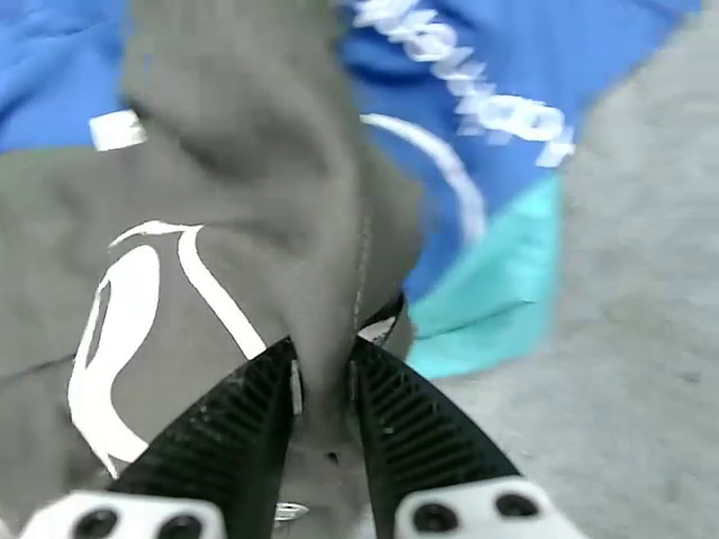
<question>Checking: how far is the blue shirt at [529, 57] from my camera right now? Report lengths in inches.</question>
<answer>Somewhere near 8.1 inches.</answer>
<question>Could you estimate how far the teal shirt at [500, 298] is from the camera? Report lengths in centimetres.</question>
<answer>The depth is 19.6 centimetres.</answer>
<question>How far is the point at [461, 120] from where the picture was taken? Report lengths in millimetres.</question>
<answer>The camera is 211 millimetres from the point at [461, 120].</answer>
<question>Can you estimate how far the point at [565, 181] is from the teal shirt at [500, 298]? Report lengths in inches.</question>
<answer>The distance is about 2.4 inches.</answer>
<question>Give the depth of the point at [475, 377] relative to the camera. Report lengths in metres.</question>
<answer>I'd say 0.232 metres.</answer>
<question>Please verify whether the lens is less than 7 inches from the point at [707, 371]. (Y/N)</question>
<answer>N</answer>
